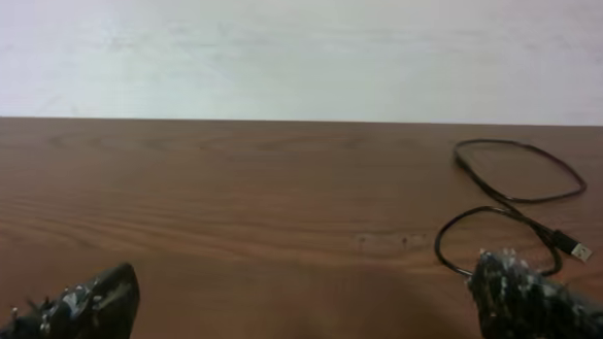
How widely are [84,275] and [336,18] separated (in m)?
0.488

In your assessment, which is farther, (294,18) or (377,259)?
(294,18)

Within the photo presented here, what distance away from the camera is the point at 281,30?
552 millimetres

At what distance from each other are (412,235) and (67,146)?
576 millimetres

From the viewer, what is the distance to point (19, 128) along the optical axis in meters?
0.644

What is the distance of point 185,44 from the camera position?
1.910ft

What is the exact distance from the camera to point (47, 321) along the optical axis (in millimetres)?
66

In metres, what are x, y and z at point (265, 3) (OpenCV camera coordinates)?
(-0.058, -0.267, 0.536)

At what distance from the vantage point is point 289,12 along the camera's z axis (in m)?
0.538

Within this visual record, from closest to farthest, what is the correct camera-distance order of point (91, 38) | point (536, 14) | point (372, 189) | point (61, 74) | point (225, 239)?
point (225, 239) < point (372, 189) < point (536, 14) < point (91, 38) < point (61, 74)

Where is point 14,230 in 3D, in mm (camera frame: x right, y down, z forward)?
(-334, 71, 380)

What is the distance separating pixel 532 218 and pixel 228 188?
14.25 inches

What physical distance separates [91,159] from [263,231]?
0.343 meters

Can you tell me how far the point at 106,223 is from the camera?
0.387m

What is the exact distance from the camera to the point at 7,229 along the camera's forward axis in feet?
1.255

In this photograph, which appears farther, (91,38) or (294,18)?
(91,38)

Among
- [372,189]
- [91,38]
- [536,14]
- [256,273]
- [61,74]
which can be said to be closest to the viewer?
[256,273]

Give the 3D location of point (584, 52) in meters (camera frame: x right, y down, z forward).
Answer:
(0.439, -0.182, 0.522)

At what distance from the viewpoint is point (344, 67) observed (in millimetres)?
569

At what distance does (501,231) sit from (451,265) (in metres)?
0.083

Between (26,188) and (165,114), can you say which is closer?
(26,188)

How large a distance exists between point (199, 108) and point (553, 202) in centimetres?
57.0

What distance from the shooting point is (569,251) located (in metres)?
0.324
